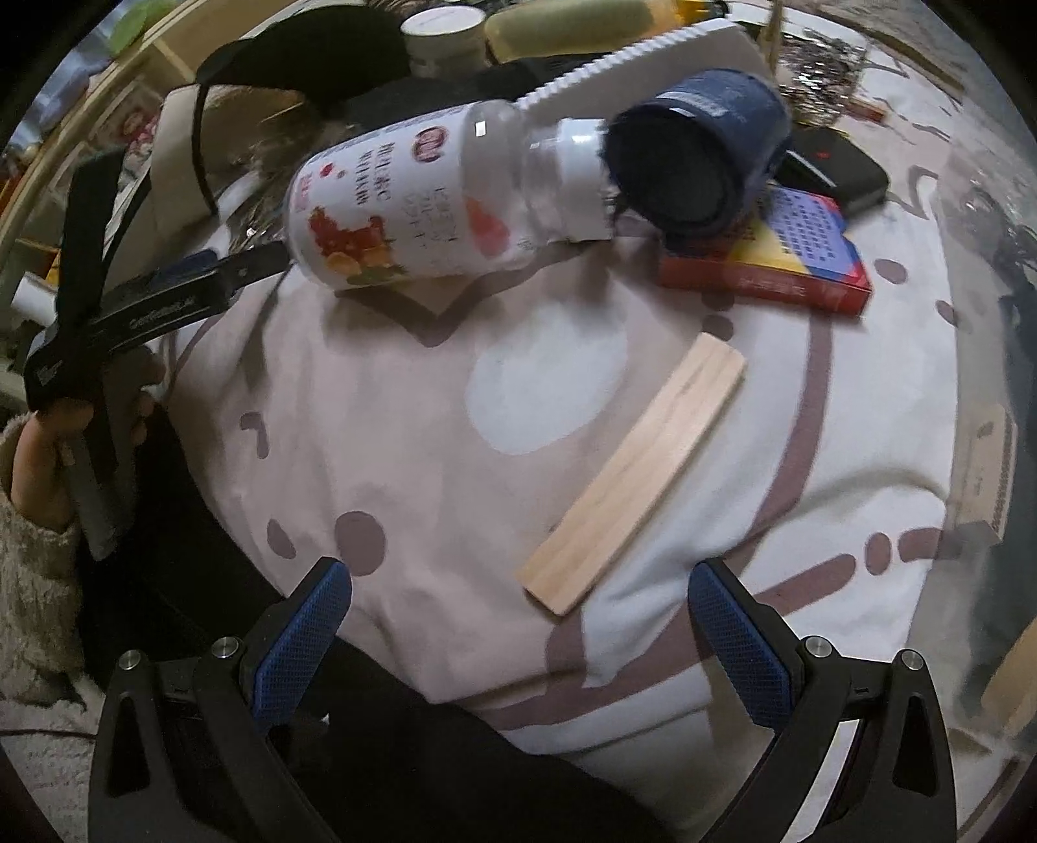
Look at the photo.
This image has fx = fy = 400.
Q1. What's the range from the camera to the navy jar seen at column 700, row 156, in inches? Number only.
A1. 3.4

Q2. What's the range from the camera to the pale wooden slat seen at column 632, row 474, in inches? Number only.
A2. 4.4

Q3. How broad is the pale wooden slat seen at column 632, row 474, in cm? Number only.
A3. 1.9

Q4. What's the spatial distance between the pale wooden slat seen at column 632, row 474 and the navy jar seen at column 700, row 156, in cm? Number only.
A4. 9.9

